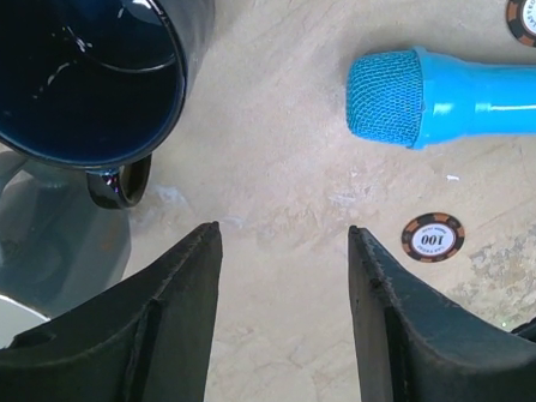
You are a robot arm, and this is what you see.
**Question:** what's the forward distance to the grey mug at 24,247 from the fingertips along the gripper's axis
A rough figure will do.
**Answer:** About 4 cm

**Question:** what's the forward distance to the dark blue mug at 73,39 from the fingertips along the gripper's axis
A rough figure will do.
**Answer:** About 13 cm

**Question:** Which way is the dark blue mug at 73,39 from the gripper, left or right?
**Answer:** Left

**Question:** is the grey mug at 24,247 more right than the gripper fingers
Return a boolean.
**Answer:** False

